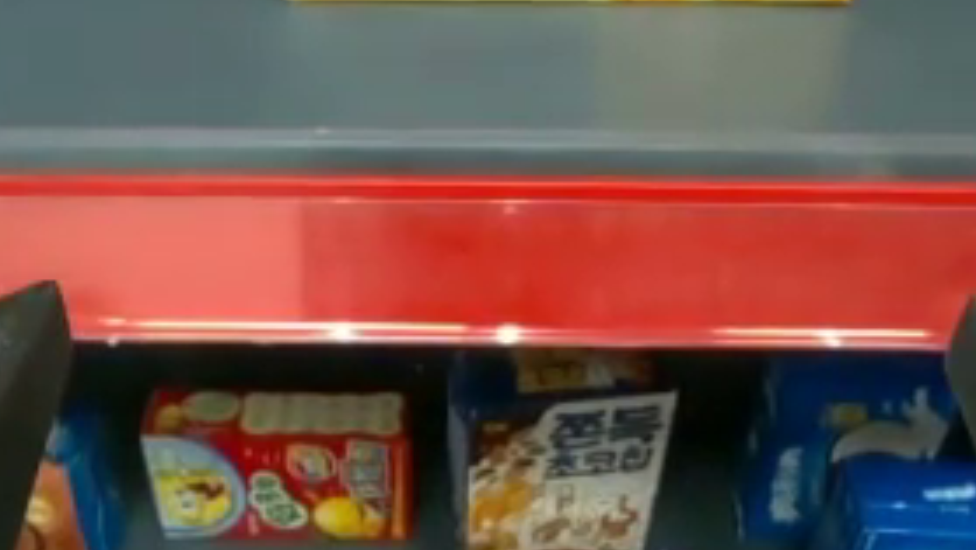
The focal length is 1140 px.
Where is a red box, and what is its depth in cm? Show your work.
Pixel: (274, 464)
Opposite edges: (148, 464), (407, 464)
Span in the image = 407 - 148 = 259 px
True span ~ 14.3 cm
Distance = focal length * true span / span in the image = 1140 * 14.3 / 259 = 62.9 cm
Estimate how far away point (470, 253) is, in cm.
27.2
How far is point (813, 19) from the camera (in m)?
0.311
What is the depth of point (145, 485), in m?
0.672
